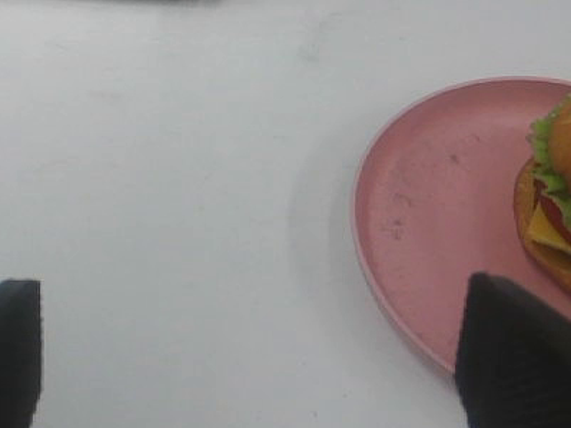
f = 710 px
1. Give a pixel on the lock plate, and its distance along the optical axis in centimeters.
No lock plate in this image.
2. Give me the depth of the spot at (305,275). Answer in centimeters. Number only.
39.9
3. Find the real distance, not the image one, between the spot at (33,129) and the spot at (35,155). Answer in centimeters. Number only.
2.3
